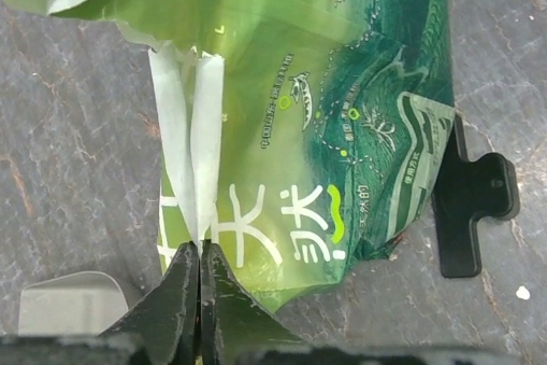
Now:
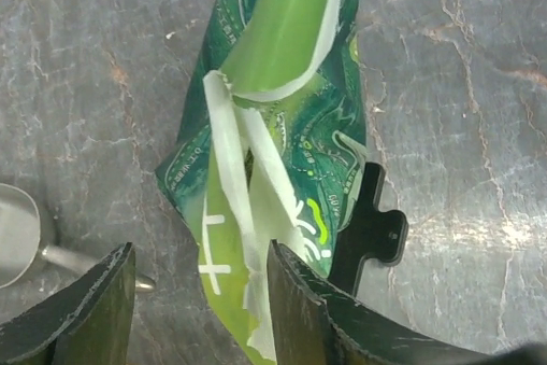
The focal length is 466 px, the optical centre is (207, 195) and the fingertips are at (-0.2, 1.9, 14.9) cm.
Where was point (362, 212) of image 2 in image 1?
[452, 168]
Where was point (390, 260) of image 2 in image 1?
[505, 211]
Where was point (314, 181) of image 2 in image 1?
[345, 164]
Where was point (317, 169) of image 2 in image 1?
[354, 150]
